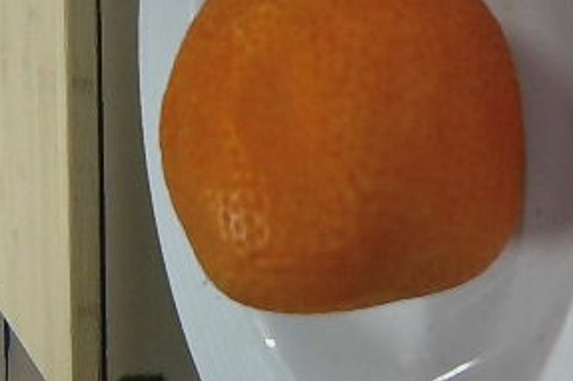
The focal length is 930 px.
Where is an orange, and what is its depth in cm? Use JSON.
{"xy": [344, 132], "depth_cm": 15.5}
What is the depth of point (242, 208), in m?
0.159
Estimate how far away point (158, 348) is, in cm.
40.4
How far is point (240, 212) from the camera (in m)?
0.160
